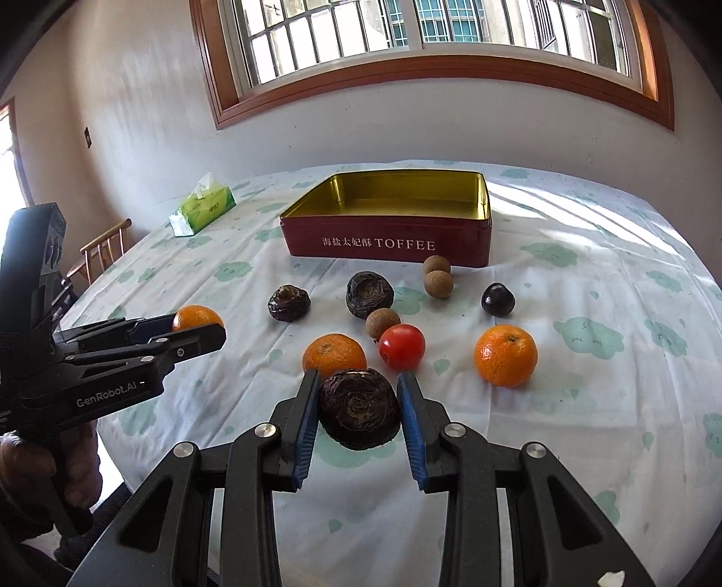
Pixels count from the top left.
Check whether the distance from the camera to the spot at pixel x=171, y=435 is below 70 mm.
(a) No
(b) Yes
a

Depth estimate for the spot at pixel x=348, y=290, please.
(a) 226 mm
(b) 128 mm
a

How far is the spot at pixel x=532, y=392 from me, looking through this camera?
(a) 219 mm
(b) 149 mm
b

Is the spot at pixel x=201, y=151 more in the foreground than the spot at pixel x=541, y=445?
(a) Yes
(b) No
b

